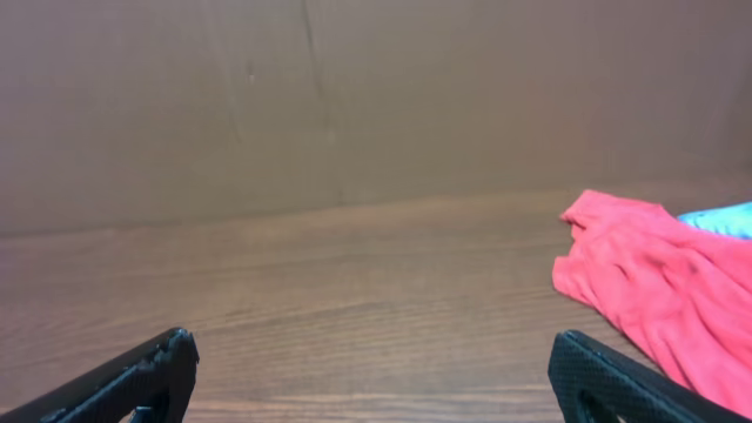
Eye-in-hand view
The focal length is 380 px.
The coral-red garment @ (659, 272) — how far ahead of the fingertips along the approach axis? 26.5 cm.
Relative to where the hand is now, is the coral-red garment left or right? Right.
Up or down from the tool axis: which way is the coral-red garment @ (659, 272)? Down.
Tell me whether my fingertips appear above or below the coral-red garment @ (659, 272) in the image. Below.
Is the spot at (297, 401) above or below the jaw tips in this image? Below.
